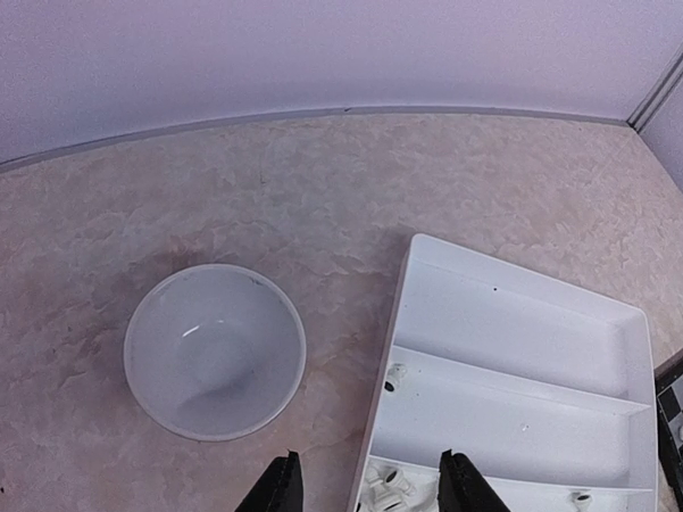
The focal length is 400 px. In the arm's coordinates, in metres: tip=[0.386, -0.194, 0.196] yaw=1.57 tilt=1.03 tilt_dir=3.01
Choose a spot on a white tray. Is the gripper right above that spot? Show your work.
White tray: pixel (529, 378)
Spot straight below the gripper: (314, 490)
Gap right in the image ≈ 0.183 m
Gap up in the image ≈ 0.086 m
Image right, in the arm's axes = (cos(yaw), sin(yaw)) = (cos(1.57), sin(1.57)) = (0.001, 1.000)
Image up, in the arm's axes = (-sin(yaw), cos(yaw)) = (-1.000, 0.001)
Move = gap right * image right + gap up * image up = 0.183 * (0.001, 1.000) + 0.086 * (-1.000, 0.001) = (-0.086, 0.183) m
Goal = tip + move = (0.386, -0.194) + (-0.086, 0.183) = (0.300, -0.011) m
Distance to move = sqrt((-0.086)^2 + 0.183^2) = 0.202 m
Lined up (within 0.02 m)? 0.202 >= 0.02, so no
